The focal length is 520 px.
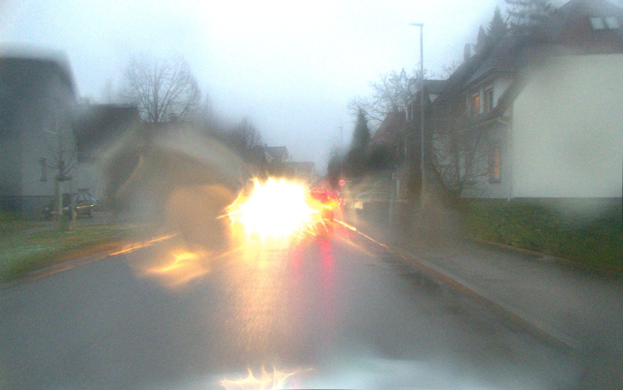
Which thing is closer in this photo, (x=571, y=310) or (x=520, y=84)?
(x=571, y=310)

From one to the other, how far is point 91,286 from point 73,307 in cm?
171

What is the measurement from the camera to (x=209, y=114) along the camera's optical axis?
104ft

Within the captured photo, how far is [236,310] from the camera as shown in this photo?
7004mm

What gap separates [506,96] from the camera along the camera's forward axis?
2357 cm

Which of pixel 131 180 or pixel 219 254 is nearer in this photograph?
pixel 219 254

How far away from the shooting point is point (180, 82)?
3047 cm

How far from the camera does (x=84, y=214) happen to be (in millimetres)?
18336

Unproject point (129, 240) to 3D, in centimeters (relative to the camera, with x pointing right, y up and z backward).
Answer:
(-577, -141, -1617)

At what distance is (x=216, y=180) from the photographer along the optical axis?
64.4 metres

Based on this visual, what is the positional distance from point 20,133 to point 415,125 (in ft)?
68.3

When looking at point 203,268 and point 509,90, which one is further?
point 509,90

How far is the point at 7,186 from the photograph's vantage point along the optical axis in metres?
28.0

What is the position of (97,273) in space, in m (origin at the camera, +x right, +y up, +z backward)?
(-4.35, -1.55, -10.40)

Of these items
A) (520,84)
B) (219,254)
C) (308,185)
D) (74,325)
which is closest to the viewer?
(74,325)

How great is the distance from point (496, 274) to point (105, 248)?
9715 mm

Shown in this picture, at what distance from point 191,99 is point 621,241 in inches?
1022

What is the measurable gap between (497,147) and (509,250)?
1225cm

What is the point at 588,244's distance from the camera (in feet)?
31.4

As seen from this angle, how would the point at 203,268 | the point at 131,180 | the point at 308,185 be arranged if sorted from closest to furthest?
the point at 203,268, the point at 308,185, the point at 131,180

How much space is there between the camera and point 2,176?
28.0 m

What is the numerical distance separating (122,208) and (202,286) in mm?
36125

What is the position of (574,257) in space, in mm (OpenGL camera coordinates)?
(5063, -1220, -10281)
